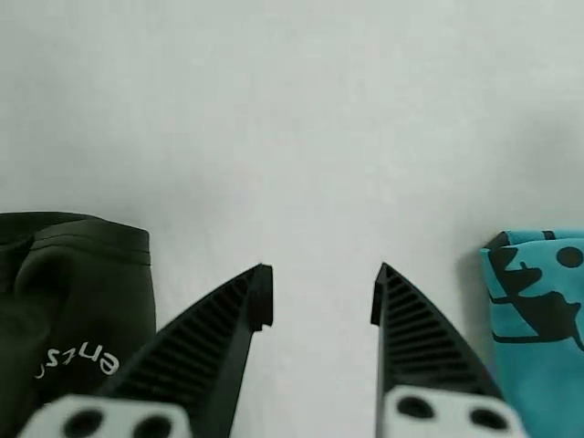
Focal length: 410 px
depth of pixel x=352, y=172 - 22 cm
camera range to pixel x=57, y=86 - 24 cm
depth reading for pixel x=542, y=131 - 21 cm
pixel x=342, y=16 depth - 22 cm
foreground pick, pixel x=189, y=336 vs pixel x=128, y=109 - Pixel x=189, y=336
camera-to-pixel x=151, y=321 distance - 23 cm
